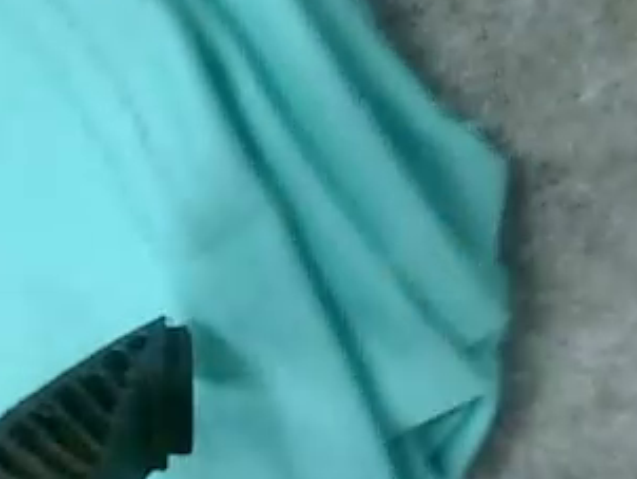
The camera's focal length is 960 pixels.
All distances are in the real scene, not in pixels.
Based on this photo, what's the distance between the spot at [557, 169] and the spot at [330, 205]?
It's about 3 centimetres.
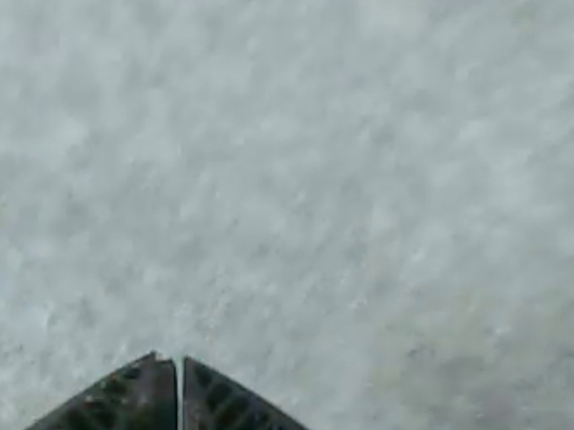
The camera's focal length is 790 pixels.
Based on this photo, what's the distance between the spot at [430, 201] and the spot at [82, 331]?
It's about 13 centimetres.
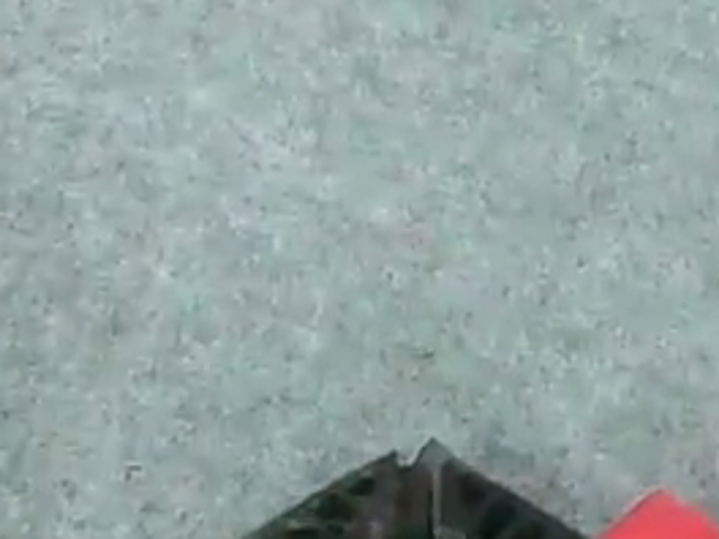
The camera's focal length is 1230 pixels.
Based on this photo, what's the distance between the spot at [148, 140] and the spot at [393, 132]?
It's about 6 centimetres.
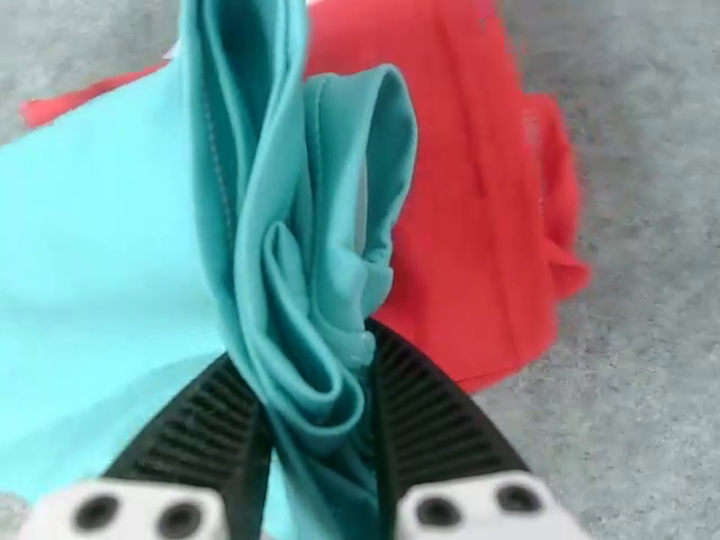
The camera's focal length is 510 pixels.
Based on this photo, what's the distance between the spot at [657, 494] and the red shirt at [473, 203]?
It's about 16 centimetres.
